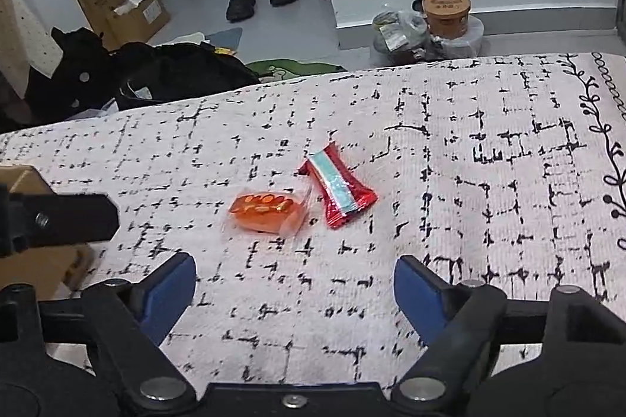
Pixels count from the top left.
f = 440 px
Tell me the distance from the camera to the red bar. In cm, please.
Approx. 28.1 centimeters
Let's figure out how wide the orange packet is. In cm, please.
Approx. 2.8 centimeters
Give the depth of the orange packet relative to the camera. In cm, please.
Approx. 27.8 centimeters
